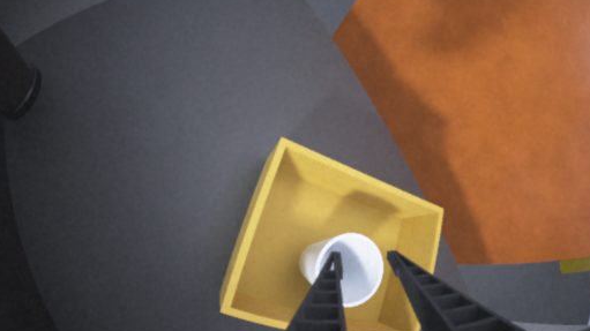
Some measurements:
Does the bin at pixel column 315, row 215 appear on the left or right relative to the tool tip?
Answer:
Left
lateral delta fingertips to the spot at pixel column 120, row 121
Answer:
Left by 27.2 centimeters
Need to know: does aligning with the spot at pixel column 271, row 9 require a leftward move of the jaws?
Answer:
Yes
up or down in the cam view to aim at the cup at pixel column 355, row 262
Answer:
Down
How far should I advance the hand so its fingertips are level with the bin at pixel column 315, row 215?
Answer:
Approximately 19.0 centimeters
